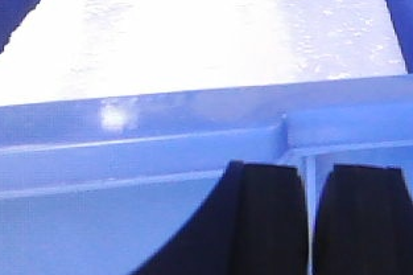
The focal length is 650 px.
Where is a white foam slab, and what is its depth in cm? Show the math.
Position in the image: (197, 31)
Endpoints: (9, 40), (389, 10)
Apparent size = √((389 − 9)² + (40 − 10)²) = 381 px
True size ≈ 24.9 cm
Distance from the camera = focal length × true size ÷ apparent size = 650 × 24.9 ÷ 381 = 42.5 cm
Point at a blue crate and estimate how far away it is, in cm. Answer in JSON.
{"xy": [152, 176], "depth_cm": 16.9}
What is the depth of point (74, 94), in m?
0.362
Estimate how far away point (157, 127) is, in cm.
16.7
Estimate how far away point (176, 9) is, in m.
0.449
